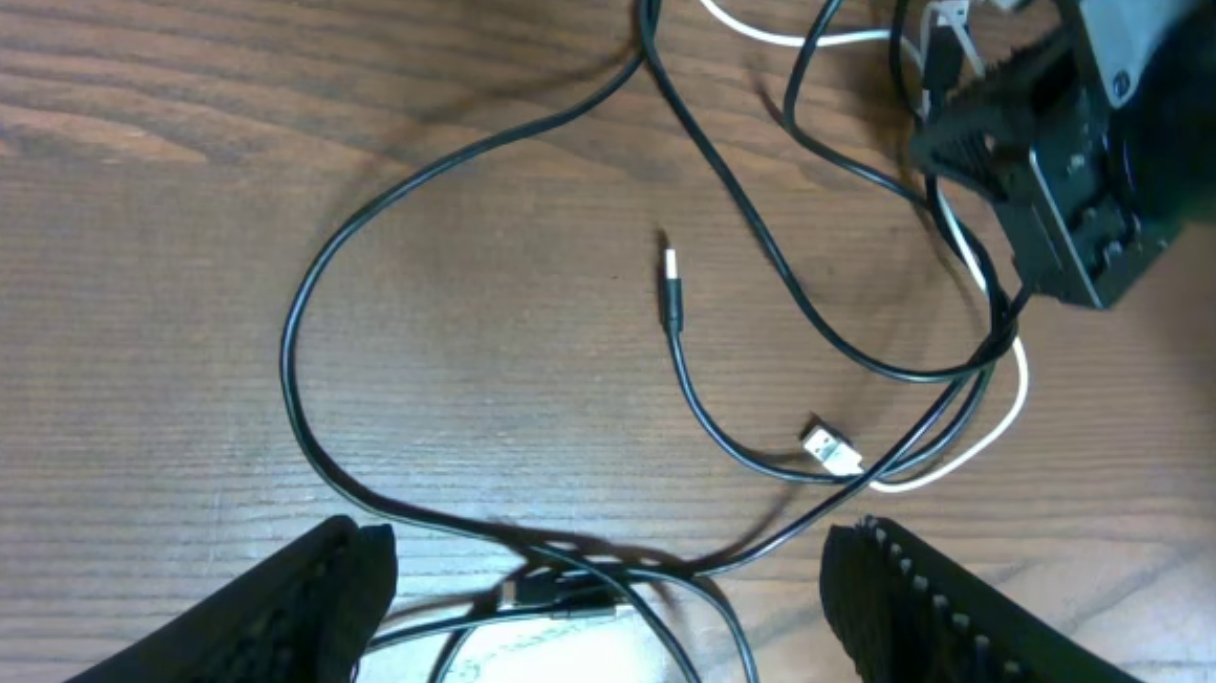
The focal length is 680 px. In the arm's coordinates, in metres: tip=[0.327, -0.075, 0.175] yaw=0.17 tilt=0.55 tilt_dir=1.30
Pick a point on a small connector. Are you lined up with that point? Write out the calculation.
Small connector: at (829, 449)
Going straight down, the gripper lands at: (494, 417)
Gap right in the image ≈ 0.147 m
Gap up in the image ≈ -0.016 m
Image right, in the arm's axes = (cos(yaw), sin(yaw)) = (cos(0.17), sin(0.17)) = (0.986, 0.169)
Image up, in the arm's axes = (-sin(yaw), cos(yaw)) = (-0.169, 0.986)
Move = gap right × image right + gap up × image up = 0.147 × (0.986, 0.169) + (-0.016) × (-0.169, 0.986) = (0.148, 0.009) m
Goal = tip + move = (0.327, -0.075) + (0.148, 0.009) = (0.475, -0.066) m
Length of the move = √(0.148² + 0.009²) = 0.148 m
Lined up (within 0.02 m)? 0.148 ≥ 0.02, so no
